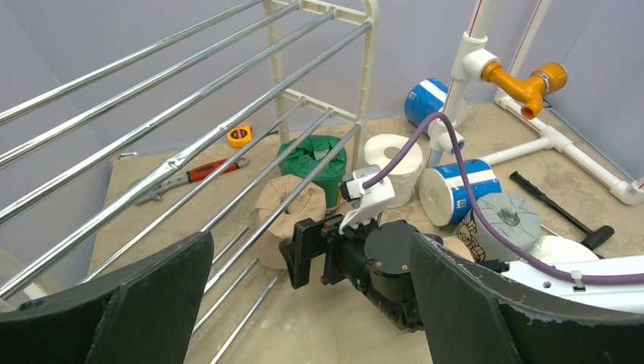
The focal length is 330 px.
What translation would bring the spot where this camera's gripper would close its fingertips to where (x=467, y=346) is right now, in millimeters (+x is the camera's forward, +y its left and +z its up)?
(-62, -45, -19)

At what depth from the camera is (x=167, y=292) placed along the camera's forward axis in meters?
0.10

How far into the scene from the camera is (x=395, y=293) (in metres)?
0.30

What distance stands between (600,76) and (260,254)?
3.001 feet

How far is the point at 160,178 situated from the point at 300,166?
0.30m

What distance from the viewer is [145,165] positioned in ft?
2.41

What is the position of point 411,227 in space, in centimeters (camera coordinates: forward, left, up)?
(31.0, -8.1, -4.2)

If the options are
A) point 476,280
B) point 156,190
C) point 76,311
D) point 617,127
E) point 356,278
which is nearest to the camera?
point 76,311

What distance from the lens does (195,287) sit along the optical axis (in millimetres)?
127

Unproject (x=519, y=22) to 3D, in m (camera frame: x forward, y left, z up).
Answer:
(0.749, -0.446, 0.373)

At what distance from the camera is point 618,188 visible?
668 mm

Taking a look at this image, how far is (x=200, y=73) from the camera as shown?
667 millimetres

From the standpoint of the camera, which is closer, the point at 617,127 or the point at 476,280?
the point at 476,280

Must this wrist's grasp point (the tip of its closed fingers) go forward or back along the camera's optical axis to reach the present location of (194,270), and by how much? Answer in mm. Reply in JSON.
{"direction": "back", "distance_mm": 22}

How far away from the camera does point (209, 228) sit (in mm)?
408

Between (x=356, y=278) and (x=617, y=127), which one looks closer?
(x=356, y=278)

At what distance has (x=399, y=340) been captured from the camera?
0.49m

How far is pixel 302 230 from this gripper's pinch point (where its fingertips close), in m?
0.22

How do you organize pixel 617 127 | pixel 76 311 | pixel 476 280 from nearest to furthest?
pixel 76 311 → pixel 476 280 → pixel 617 127

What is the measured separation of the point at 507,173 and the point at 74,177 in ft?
2.51

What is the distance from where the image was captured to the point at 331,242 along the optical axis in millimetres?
378

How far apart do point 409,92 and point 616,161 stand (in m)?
0.54

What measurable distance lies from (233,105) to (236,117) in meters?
0.50

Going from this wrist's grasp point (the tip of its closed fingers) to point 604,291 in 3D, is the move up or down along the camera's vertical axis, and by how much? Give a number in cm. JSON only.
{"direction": "down", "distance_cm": 6.0}

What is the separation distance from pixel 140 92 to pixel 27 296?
0.852 ft

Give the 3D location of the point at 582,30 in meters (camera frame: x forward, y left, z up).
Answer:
(0.825, -0.653, 0.389)

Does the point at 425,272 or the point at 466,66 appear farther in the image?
the point at 466,66
